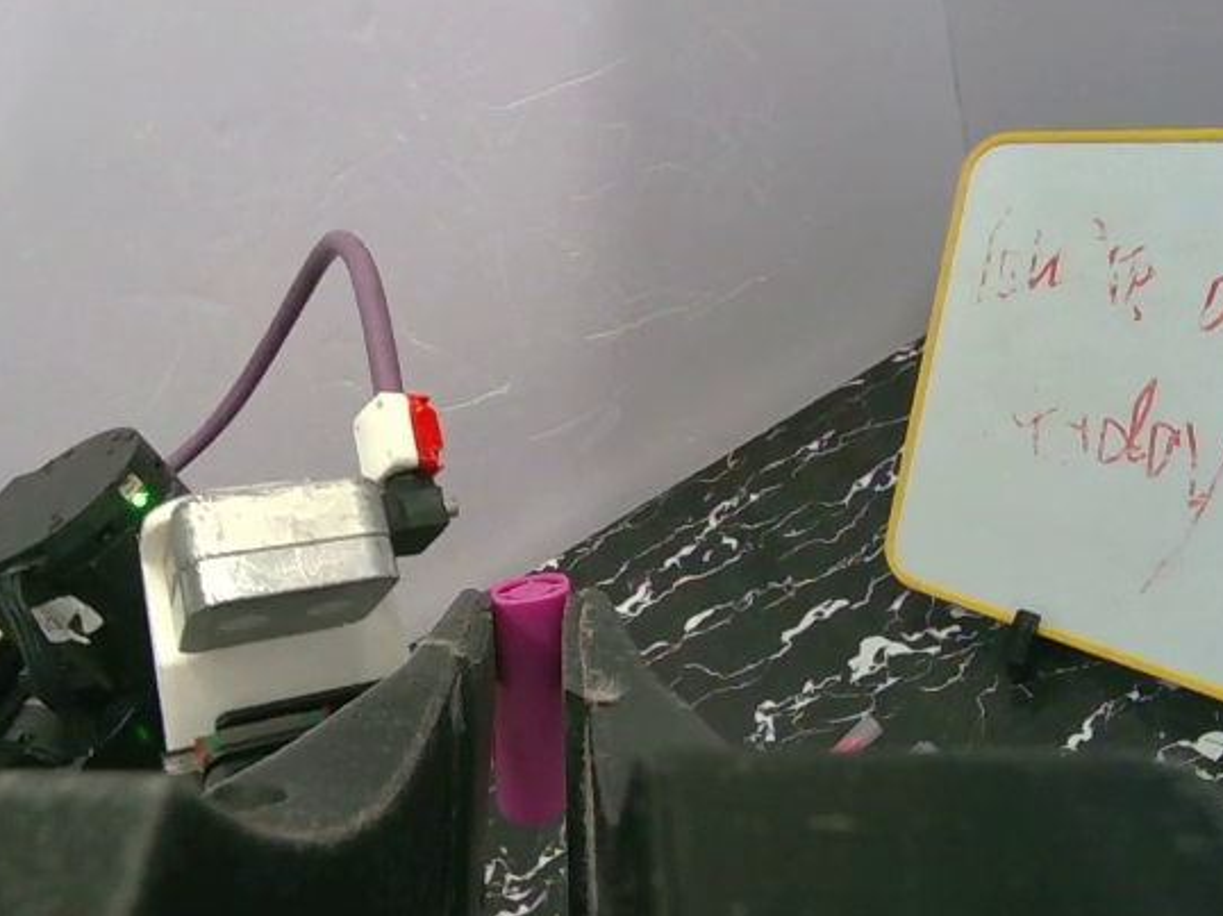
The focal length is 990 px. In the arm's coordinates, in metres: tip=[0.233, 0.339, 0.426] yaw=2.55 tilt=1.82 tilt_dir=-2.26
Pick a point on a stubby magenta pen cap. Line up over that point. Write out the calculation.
Stubby magenta pen cap: pixel (528, 598)
Where the gripper would land: below the picture
Gap right in the picture ≈ 0.002 m
Gap up in the picture ≈ -0.003 m
Picture right, in the arm's axes = (cos(yaw), sin(yaw)) = (cos(2.55), sin(2.55)) = (-0.830, 0.558)
Picture up, in the arm's axes = (-sin(yaw), cos(yaw)) = (-0.558, -0.830)
Move = gap right * picture right + gap up * picture up = 0.002 * (-0.830, 0.558) + (-0.003) * (-0.558, -0.830) = (0.000, 0.004) m
Goal = tip + move = (0.233, 0.339) + (0.000, 0.004) = (0.233, 0.343) m
Length of the move = sqrt(0.000^2 + 0.004^2) = 0.004 m
Already lined up (within 0.02 m)? 0.004 < 0.02, so yes
